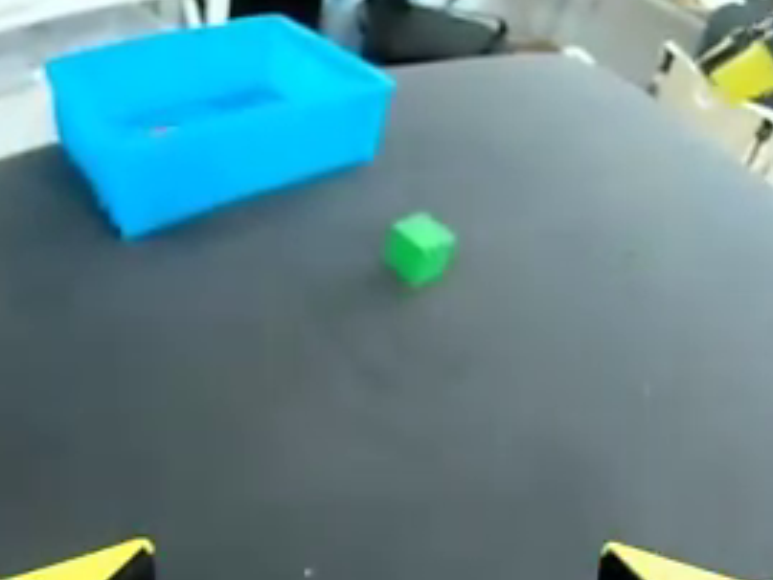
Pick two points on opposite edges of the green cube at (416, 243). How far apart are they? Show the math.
Actual size: about 4.6 cm
Edges: (396, 223), (445, 272)
Size in the image = sqrt((445 - 396)^2 + (272 - 223)^2) = 69 px
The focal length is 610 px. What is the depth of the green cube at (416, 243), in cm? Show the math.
Distance = focal length * actual size / size in the image = 610 * 4.6 / 69 = 40.7 cm
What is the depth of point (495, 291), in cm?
40.4
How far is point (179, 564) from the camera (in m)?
0.24
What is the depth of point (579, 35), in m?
2.85
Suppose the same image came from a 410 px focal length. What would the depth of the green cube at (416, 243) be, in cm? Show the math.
Distance = focal length * actual size / size in the image = 410 * 4.6 / 69 = 27.3 cm
